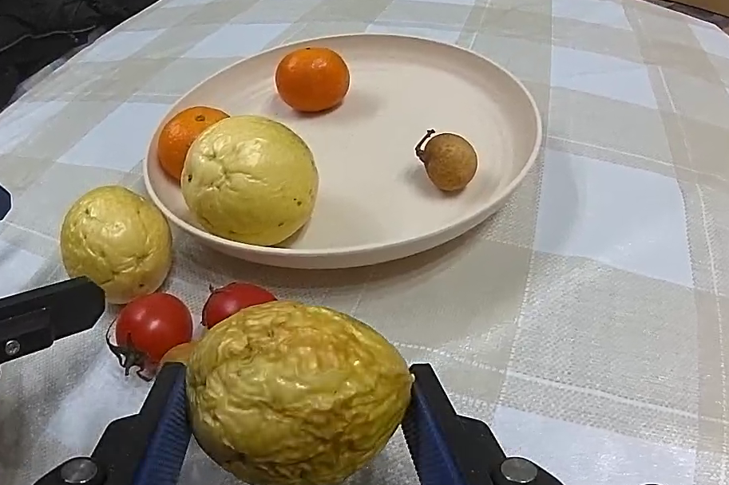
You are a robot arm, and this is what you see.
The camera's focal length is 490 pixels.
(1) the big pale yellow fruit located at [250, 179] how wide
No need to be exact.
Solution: Around 5 centimeters across.
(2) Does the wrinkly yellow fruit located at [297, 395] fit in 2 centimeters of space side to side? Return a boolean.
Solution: false
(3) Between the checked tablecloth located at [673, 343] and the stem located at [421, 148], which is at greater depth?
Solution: Looks like the stem.
